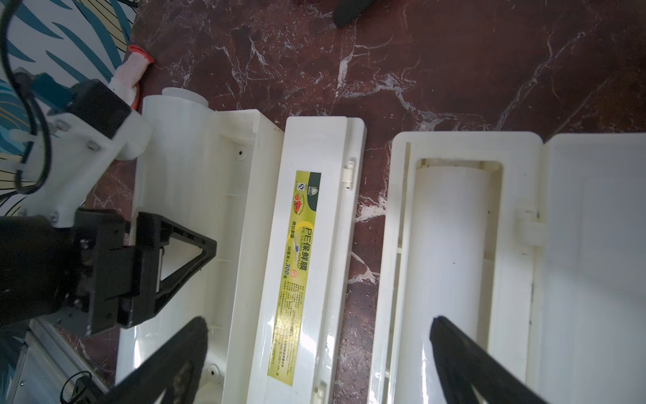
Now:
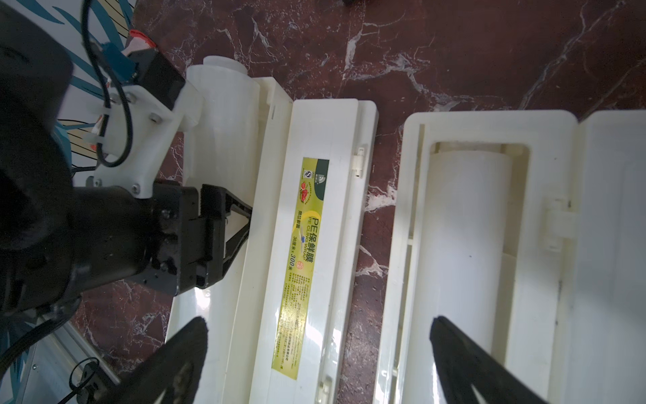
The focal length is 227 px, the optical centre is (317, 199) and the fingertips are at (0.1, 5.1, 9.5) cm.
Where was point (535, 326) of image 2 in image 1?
[512, 326]
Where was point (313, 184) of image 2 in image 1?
[306, 196]
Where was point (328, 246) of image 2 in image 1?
[321, 254]
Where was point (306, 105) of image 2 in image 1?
[298, 122]
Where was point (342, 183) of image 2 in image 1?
[333, 195]
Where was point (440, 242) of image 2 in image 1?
[427, 250]
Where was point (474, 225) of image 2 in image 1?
[458, 233]
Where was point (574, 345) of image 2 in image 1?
[546, 343]
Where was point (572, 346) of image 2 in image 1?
[544, 343]
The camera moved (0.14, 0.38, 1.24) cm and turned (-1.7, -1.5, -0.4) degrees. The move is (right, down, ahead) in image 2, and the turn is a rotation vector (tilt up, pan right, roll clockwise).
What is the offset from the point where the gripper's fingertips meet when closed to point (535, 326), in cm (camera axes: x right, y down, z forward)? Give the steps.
Same point in image 1: (512, 326)
Lens distortion: small
Without the rotation = (512, 326) rotated by (1.7, 1.5, 0.4) degrees = (518, 321)
Disparity in x = 518 - 535 = -17 px
Pixels from centre = 518 - 317 = 201 px
Depth = (focal length * move right - pixels from centre * move ahead) / disparity = (227 * 0.14 - 201 * 1.24) / (-17) = (31.78 - 249.24) / (-17) = -217.46 / (-17) = 12.8 cm
Right of the camera: about 12.3 cm
Down from the camera: about 6.7 cm
Offset = (right, down, depth) - fingertips = (12.3, 6.7, 12.8) - (0.1, 5.1, 9.5) = (12.2, 1.6, 3.3) cm
Between the fingers? no
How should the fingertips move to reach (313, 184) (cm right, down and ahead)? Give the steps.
Same point in image 1: (306, 196)
Lens distortion: small
Without the rotation = (306, 196) rotated by (1.7, 1.5, 0.4) degrees = (312, 189)
Disparity in y = 189 - 184 = 5 px, too small to triangulate
Estimated depth: about 23.4 cm
Right of the camera: about -0.5 cm
Down from the camera: about -1.4 cm
Offset = (right, down, depth) - fingertips = (-0.5, -1.4, 23.4) - (0.1, 5.1, 9.5) = (-0.6, -6.5, 13.9) cm
Between the fingers? no
